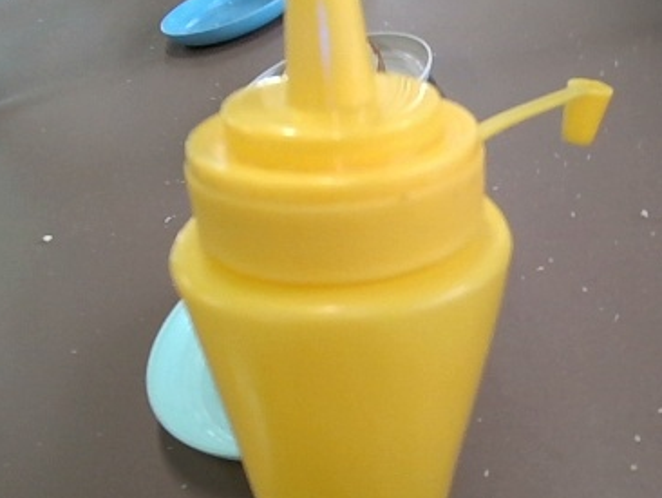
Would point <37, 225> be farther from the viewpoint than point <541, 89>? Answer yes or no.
yes
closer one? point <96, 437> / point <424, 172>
point <424, 172>
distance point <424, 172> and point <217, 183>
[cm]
about 2.3 centimeters
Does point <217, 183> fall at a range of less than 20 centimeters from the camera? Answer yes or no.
yes
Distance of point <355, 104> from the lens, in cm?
about 8.4 centimeters
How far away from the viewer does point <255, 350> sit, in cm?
about 8.2 centimeters
